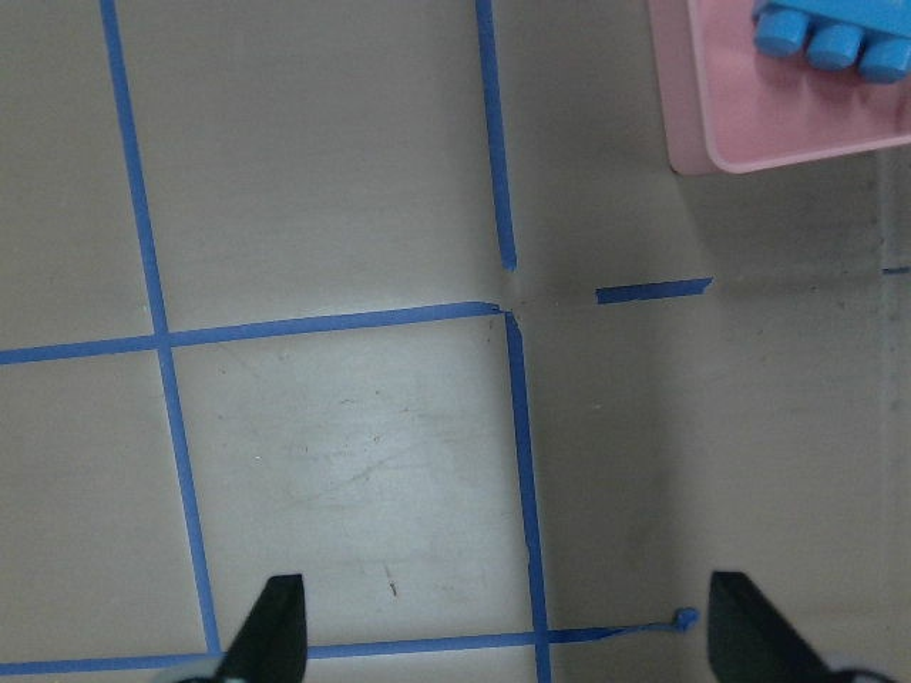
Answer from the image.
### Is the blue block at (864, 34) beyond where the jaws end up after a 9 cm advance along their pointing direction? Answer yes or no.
Yes.

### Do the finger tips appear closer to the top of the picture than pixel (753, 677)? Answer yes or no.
Yes.

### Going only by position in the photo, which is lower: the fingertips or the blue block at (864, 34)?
The fingertips.

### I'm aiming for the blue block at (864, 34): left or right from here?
Right.

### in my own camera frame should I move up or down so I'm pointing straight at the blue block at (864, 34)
Up.

